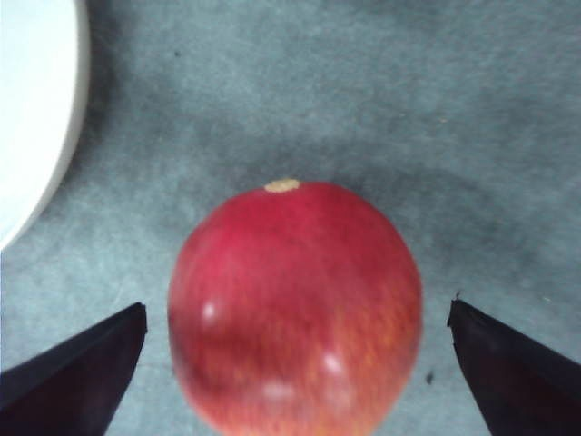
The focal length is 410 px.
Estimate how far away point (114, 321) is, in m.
0.105
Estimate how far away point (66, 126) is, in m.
0.148
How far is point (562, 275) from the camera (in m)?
0.152
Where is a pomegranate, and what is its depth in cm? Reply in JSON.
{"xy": [295, 304], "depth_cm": 9.3}
